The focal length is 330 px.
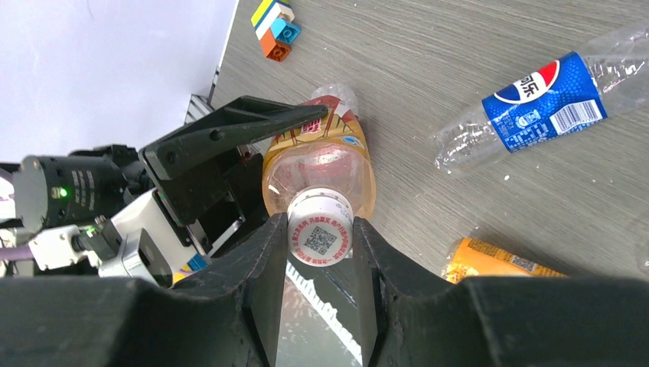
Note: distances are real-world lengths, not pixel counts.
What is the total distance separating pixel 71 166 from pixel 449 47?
1.244 ft

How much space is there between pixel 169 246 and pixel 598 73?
0.341m

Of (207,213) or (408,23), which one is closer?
(207,213)

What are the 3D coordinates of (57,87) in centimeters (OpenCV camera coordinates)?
(-49.3, -17.8, 60.1)

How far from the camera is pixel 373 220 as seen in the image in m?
0.453

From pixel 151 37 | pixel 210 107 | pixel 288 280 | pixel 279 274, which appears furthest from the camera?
pixel 210 107

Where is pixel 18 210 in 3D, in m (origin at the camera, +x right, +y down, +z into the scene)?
(-0.217, 0.018, 0.231)

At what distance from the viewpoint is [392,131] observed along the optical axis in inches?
16.77

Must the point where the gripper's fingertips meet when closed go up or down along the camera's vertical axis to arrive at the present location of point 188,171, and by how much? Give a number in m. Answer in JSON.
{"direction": "up", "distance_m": 0.026}

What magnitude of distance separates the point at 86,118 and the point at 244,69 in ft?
1.106

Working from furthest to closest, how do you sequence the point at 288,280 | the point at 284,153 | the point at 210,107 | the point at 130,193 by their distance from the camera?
the point at 210,107, the point at 288,280, the point at 130,193, the point at 284,153

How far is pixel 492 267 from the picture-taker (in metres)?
0.300

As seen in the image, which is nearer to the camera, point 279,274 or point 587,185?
point 279,274

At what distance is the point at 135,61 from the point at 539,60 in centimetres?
69.5

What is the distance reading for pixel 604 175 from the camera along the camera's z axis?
11.27 inches

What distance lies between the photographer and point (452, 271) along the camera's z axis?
319 mm

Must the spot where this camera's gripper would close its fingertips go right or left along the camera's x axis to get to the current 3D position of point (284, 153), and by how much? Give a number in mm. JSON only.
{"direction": "left", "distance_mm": 22}

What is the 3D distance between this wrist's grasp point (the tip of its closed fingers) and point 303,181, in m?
0.037

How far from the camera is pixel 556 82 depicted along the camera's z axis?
0.261m

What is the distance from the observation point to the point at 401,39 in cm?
41.1

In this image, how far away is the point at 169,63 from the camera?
704mm

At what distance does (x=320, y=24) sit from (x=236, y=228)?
14.15 inches

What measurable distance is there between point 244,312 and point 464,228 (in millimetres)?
346

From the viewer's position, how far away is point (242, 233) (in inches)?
10.13

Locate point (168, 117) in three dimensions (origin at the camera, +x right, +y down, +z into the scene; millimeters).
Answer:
(-370, -158, 772)

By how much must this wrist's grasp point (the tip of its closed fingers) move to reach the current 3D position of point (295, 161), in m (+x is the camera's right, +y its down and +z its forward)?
(-0.015, -0.030, 0.039)
